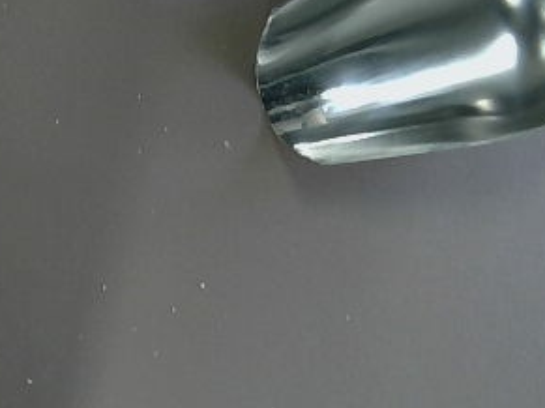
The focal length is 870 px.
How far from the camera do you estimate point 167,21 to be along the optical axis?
38.4cm

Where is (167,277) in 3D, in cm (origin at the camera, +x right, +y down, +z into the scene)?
(-4.6, 3.3, 38.1)

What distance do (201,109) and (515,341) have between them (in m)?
0.174

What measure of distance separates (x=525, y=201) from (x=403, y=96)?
78 millimetres

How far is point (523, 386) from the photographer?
397 mm

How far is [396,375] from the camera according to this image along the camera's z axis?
1.282ft

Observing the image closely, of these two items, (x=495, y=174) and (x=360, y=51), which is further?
(x=495, y=174)

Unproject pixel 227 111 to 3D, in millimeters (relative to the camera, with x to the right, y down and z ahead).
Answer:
(-20, -42, 386)

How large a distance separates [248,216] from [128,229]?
2.10 inches

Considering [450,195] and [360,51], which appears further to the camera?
[450,195]

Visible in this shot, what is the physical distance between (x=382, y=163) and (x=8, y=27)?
17.8 centimetres

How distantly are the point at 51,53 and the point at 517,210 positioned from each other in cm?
22.1

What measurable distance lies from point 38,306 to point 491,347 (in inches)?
7.92

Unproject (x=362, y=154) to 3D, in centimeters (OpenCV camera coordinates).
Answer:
(3.8, -2.1, 37.4)

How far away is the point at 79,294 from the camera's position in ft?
1.236

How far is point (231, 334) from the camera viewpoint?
1.258 ft

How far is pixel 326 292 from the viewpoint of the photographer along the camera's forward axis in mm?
388

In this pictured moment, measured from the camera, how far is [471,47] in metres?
0.370

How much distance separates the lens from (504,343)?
1.300ft

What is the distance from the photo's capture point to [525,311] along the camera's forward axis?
0.398m
